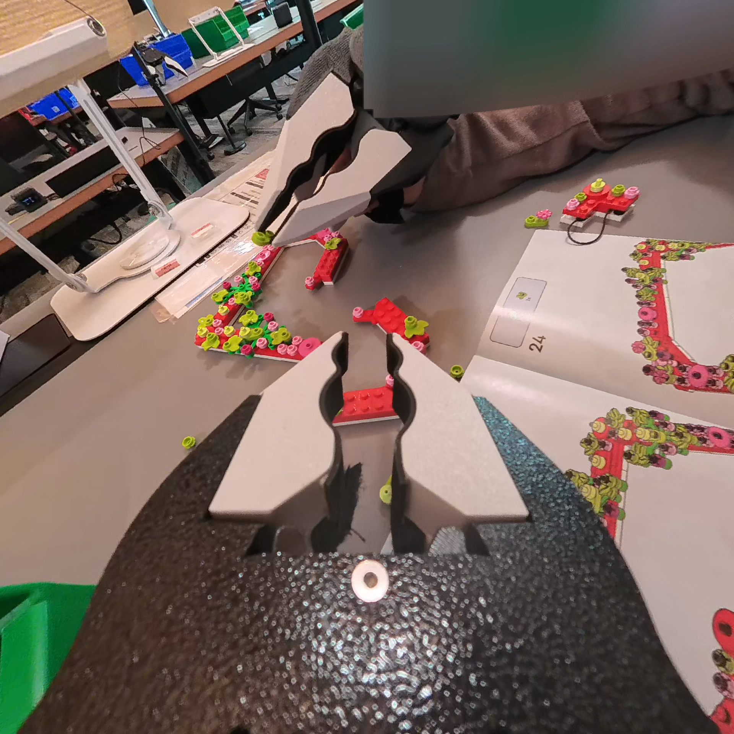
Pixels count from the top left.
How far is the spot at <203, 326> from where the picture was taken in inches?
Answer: 9.8
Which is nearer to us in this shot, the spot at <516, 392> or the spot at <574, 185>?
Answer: spot at <516, 392>
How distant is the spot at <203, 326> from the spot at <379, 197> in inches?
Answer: 6.6
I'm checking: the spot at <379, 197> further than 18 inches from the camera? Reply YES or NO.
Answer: NO.
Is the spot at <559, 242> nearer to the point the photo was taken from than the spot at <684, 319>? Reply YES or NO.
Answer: NO.
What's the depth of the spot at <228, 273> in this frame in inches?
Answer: 12.1
